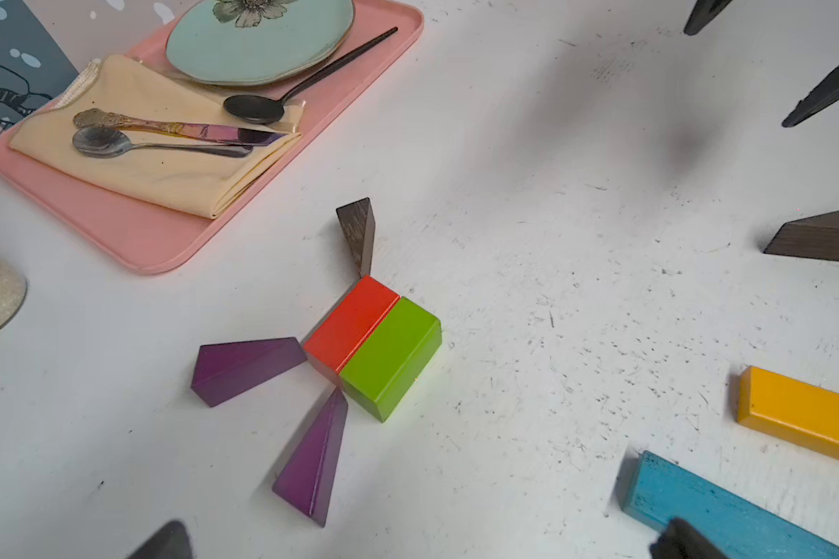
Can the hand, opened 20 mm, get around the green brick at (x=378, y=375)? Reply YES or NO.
NO
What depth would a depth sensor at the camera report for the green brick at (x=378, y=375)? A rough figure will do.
Somewhere near 270 mm.
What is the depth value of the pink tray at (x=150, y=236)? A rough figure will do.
Depth: 380 mm.
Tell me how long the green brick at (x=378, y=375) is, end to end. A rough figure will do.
63 mm.
